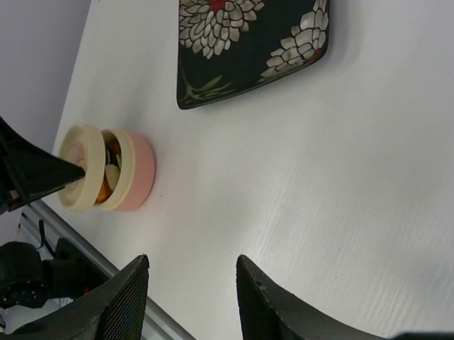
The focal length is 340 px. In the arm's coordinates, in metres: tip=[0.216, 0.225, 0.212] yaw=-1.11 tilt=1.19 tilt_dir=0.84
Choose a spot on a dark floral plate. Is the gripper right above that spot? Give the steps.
Dark floral plate: pixel (240, 46)
Spot straight below the gripper: (346, 265)
Error right in the picture ~ -0.096 m
Error up in the picture ~ 0.247 m
Picture right, in the arm's axes = (cos(yaw), sin(yaw)) = (cos(-1.11), sin(-1.11)) = (0.445, -0.896)
Picture up, in the arm's axes = (-sin(yaw), cos(yaw)) = (0.896, 0.445)
Move = error right * picture right + error up * picture up = -0.096 * (0.445, -0.896) + 0.247 * (0.896, 0.445) = (0.179, 0.196) m
New position = tip + move = (0.216, 0.225) + (0.179, 0.196) = (0.395, 0.421) m
Distance to move = sqrt(0.179**2 + 0.196**2) = 0.265 m
Lined up (within 0.02 m)? 0.265 >= 0.02, so no
